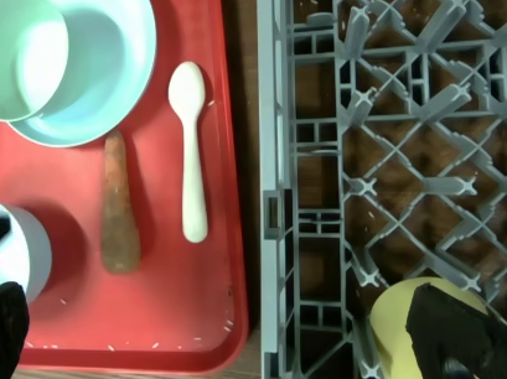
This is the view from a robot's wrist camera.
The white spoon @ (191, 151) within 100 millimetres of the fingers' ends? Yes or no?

no

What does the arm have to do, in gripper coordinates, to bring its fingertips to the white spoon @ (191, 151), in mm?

Go 25 millimetres left, 71 millimetres down and 249 millimetres forward.

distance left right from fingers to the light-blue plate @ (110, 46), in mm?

My estimate is 104 millimetres left.

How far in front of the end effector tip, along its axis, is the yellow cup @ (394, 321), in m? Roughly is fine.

0.12 metres from the fingertips.

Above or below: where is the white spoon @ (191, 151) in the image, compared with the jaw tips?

The white spoon @ (191, 151) appears above the jaw tips in the image.

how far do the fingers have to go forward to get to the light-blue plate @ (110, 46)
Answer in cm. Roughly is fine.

Close to 32 centimetres.

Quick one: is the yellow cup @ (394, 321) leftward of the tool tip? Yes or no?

no

